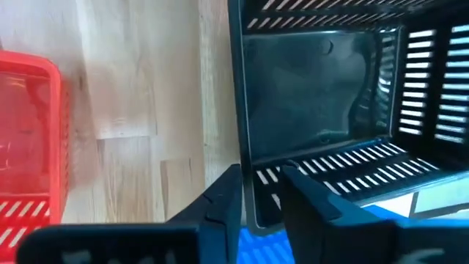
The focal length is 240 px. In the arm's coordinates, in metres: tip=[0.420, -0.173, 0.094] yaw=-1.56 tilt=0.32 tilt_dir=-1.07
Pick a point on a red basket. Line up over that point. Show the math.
Red basket: pixel (33, 92)
Where the gripper would land: (219, 131)
Offset right in the image ~ -0.125 m
Offset up in the image ~ 0.033 m
Image right, in the arm's axes = (cos(yaw), sin(yaw)) = (cos(-1.56), sin(-1.56)) = (0.011, -1.000)
Image up, in the arm's axes = (-sin(yaw), cos(yaw)) = (1.000, 0.011)
Move = offset right * image right + offset up * image up = -0.125 * (0.011, -1.000) + 0.033 * (1.000, 0.011) = (0.032, 0.125) m
Target = tip + move = (0.420, -0.173) + (0.032, 0.125) = (0.452, -0.048) m
Length of the move = sqrt(0.032**2 + 0.125**2) = 0.129 m
Lined up already (within 0.02 m)? 0.129 >= 0.02, so no
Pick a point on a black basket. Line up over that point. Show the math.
Black basket: pixel (350, 66)
Where the gripper would land: (219, 131)
Offset right in the image ~ 0.121 m
Offset up in the image ~ 0.055 m
Image right, in the arm's axes = (cos(yaw), sin(yaw)) = (cos(-1.56), sin(-1.56)) = (0.011, -1.000)
Image up, in the arm's axes = (-sin(yaw), cos(yaw)) = (1.000, 0.011)
Move = offset right * image right + offset up * image up = 0.121 * (0.011, -1.000) + 0.055 * (1.000, 0.011) = (0.056, -0.120) m
Target = tip + move = (0.420, -0.173) + (0.056, -0.120) = (0.476, -0.293) m
Length of the move = sqrt(0.056**2 + (-0.120)**2) = 0.132 m
Lined up already (within 0.02 m)? 0.132 >= 0.02, so no
